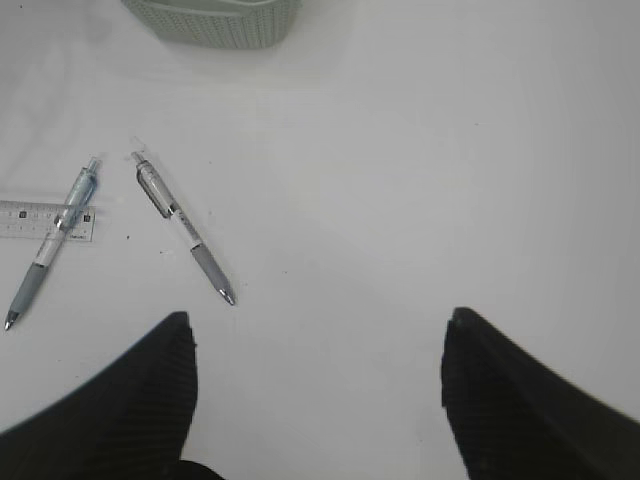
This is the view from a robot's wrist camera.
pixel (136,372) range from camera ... 0.089 meters
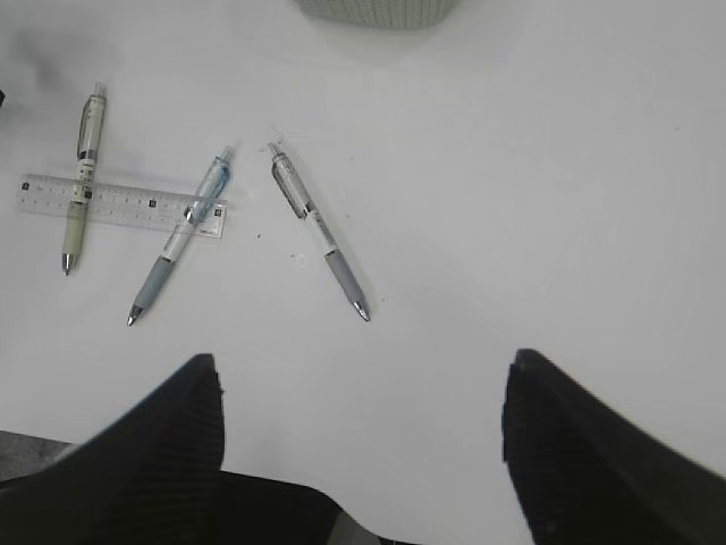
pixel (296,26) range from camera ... 0.428 meters
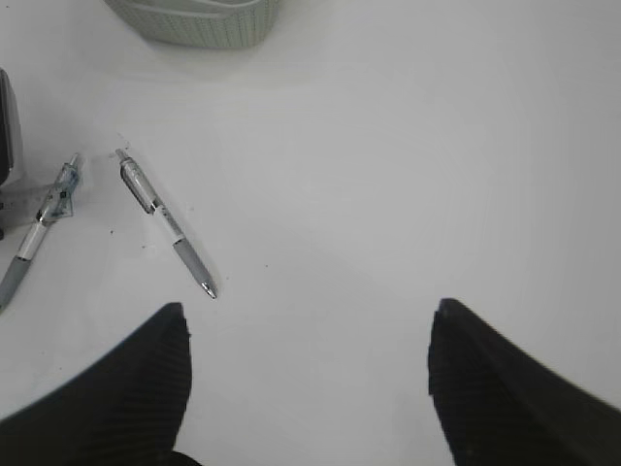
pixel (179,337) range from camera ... 0.109 meters
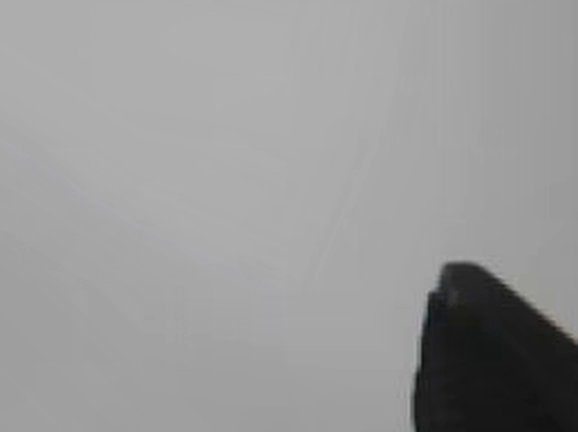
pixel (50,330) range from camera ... 0.401 meters
